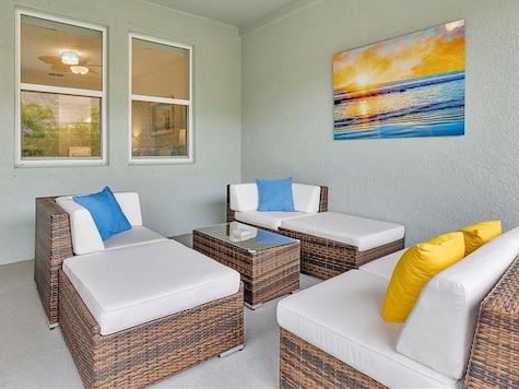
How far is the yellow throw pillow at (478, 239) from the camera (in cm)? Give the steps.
Endpoints: (464, 242), (501, 223)
Real size: about 19.2 cm
Apparent size = sqrt((501 - 464)^2 + (242 - 223)^2) = 42 px
Focal length: about 330 px
Depth = focal length * real size / apparent size = 330 * 19.2 / 42 = 150.9 cm
